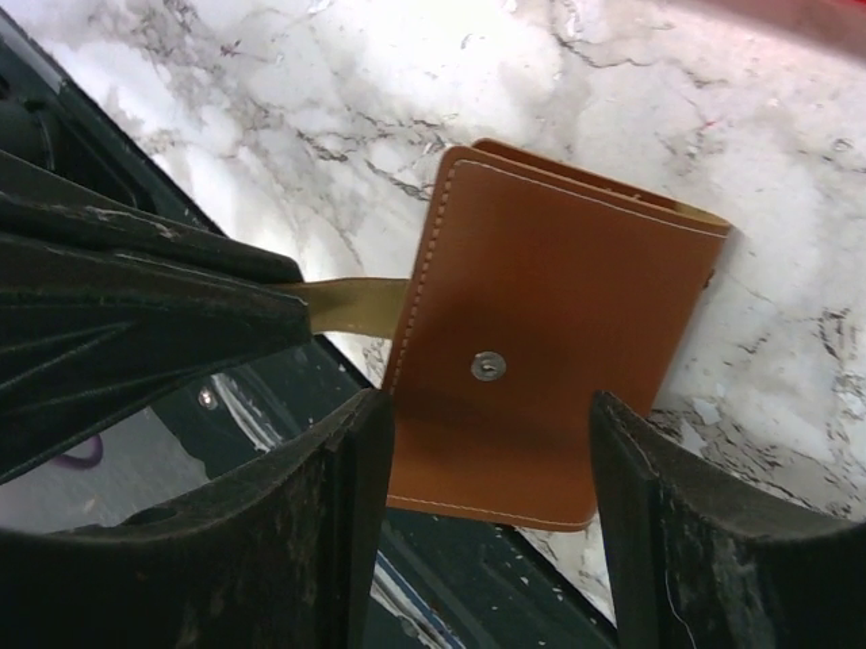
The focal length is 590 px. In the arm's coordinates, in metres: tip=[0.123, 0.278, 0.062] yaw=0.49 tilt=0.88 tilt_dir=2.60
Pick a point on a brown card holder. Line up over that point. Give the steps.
Brown card holder: at (563, 264)
Going straight down, the gripper lands at: (514, 391)
Gap right in the picture ≈ 0.014 m
Gap up in the picture ≈ 0.035 m
Picture right, in the arm's axes = (cos(yaw), sin(yaw)) = (cos(0.49), sin(0.49)) = (0.882, 0.471)
Picture up, in the arm's axes = (-sin(yaw), cos(yaw)) = (-0.471, 0.882)
Move = gap right · picture right + gap up · picture up = 0.014 · (0.882, 0.471) + 0.035 · (-0.471, 0.882) = (-0.004, 0.037) m
New position = tip + move = (0.123, 0.278) + (-0.004, 0.037) = (0.119, 0.315) m
Length of the move = √((-0.004)² + 0.037²) = 0.037 m
Already lined up (within 0.02 m)? 0.037 ≥ 0.02, so no
